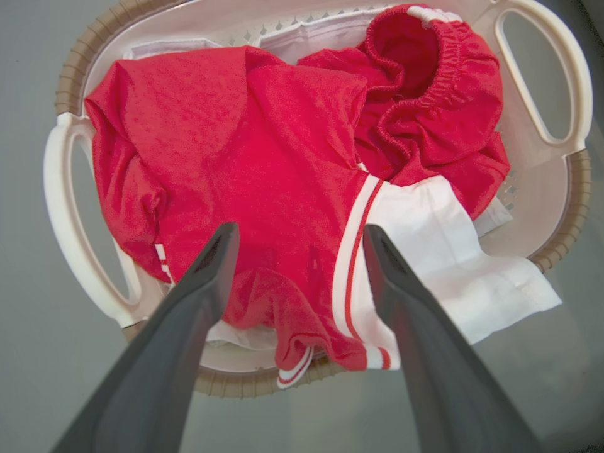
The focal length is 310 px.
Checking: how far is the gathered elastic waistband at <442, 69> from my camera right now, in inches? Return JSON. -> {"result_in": 7.6}
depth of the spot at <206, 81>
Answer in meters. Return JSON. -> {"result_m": 0.181}
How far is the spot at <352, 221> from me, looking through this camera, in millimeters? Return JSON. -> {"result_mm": 216}
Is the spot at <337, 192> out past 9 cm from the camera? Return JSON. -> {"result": true}
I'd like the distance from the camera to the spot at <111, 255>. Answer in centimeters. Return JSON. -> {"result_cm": 16.1}
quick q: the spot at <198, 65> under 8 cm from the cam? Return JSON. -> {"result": false}
